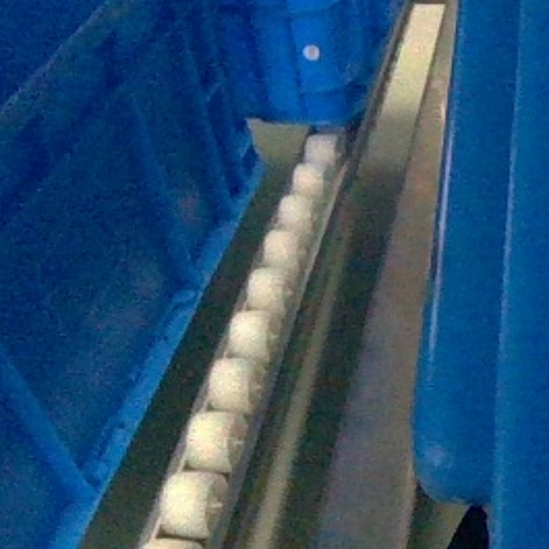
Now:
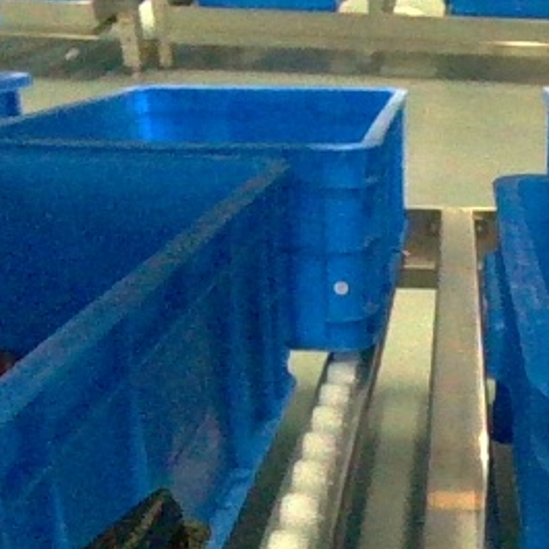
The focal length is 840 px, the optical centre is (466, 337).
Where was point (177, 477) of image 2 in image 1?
[87, 339]
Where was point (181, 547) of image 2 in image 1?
on the gripper
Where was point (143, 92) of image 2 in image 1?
out of view
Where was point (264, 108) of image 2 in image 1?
out of view
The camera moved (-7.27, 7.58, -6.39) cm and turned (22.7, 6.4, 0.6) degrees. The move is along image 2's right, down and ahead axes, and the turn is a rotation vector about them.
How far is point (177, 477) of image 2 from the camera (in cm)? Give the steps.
In image 1: (87, 339)
Lens distortion: small
Without the rotation = (87, 339) rotated by (-22.7, -6.4, -0.6) degrees = (-72, 708)
Shift in x = -72 - 177 = -249 px
Pixels from centre = -72 - 466 = -538 px
Depth = (focal length · move right - pixels from centre · move ahead) / shift = (840 · (-7.27) - (-538) · (-6.39)) / (-249) = (-6106.8 - 3437.82) / (-249) = -9544.62 / (-249) = 38.3 cm
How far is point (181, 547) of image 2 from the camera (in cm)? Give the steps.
In image 1: it moves with the camera, so can't triangulate
Depth ≈ 9.6 cm
